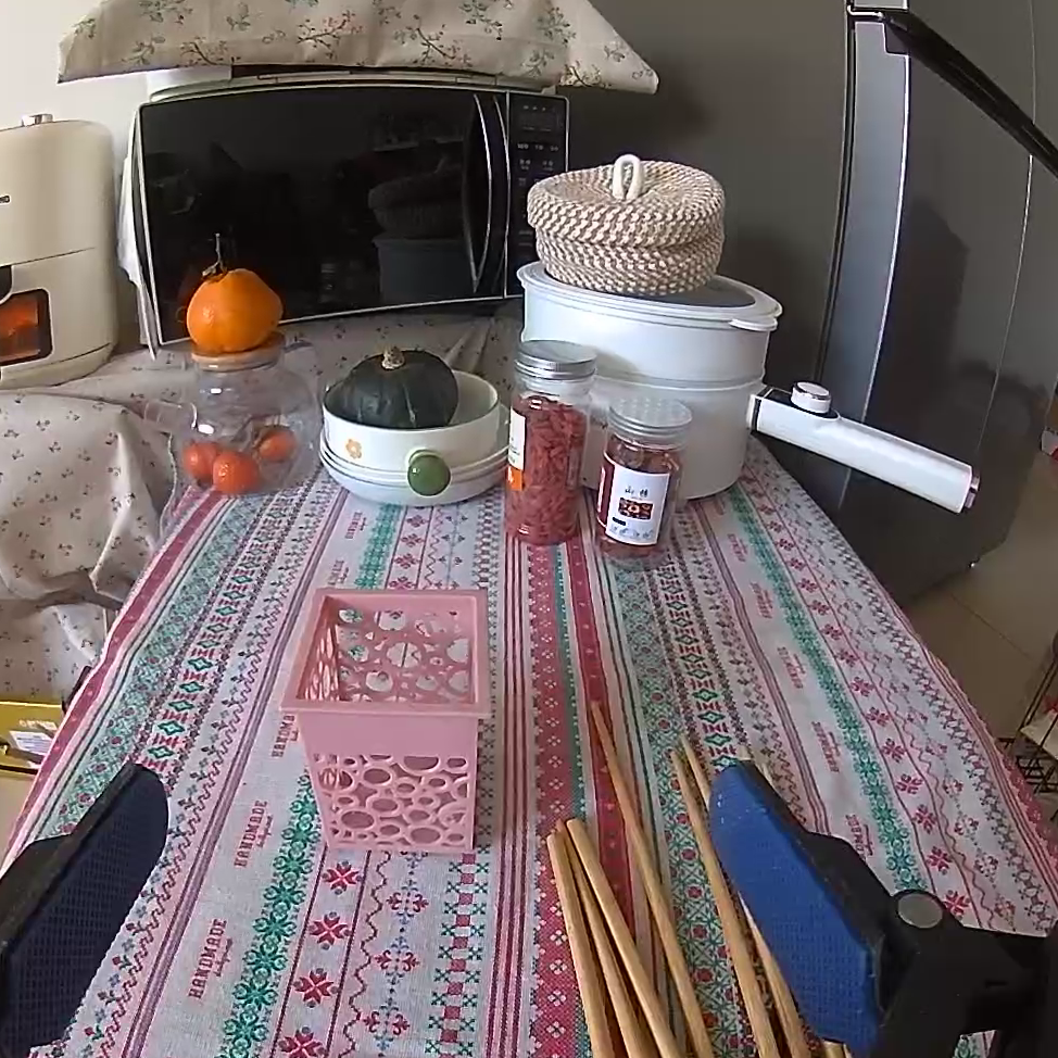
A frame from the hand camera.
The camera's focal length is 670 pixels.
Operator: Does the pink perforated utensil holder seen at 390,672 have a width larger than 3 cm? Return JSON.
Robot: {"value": true}
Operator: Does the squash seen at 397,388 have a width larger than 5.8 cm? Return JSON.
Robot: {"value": true}
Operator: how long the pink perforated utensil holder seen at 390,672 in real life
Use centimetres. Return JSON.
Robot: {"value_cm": 11.8}
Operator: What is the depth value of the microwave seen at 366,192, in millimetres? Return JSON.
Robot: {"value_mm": 583}
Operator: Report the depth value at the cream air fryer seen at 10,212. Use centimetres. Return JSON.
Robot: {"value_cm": 48.8}
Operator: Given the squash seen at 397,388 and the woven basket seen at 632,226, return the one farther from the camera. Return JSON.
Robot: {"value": "squash"}
